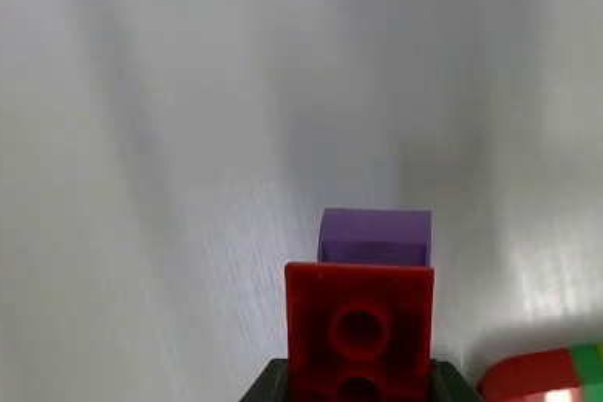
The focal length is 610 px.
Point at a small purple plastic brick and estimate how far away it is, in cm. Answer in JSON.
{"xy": [356, 235], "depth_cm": 17.0}
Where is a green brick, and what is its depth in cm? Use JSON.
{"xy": [589, 367], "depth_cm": 20.6}
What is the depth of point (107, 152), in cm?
23.0
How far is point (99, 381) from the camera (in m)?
0.262
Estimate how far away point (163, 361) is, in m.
0.253
